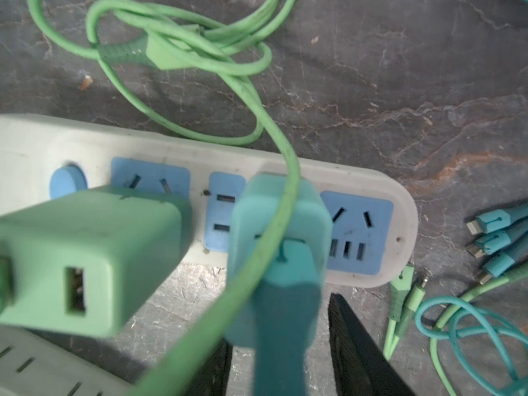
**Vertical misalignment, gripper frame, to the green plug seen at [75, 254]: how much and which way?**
Jog 4.5 cm up.

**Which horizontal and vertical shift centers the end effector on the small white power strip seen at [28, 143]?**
Shift it 10.4 cm to the left and 5.7 cm up.

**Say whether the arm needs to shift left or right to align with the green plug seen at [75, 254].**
Left.

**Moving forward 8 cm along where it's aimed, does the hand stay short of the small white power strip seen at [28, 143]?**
No

